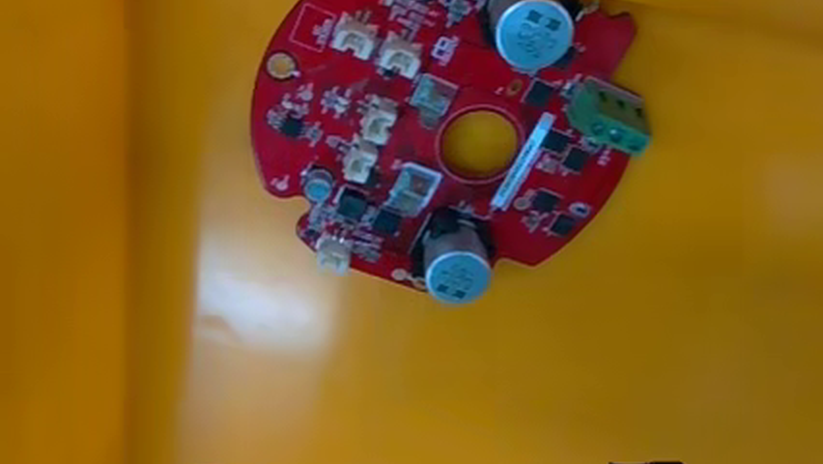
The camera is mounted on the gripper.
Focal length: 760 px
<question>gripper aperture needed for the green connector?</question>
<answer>1.3 cm</answer>
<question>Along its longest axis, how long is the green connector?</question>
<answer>1.9 cm</answer>
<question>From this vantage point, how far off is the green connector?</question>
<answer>16.8 cm</answer>
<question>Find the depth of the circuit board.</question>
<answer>17.5 cm</answer>
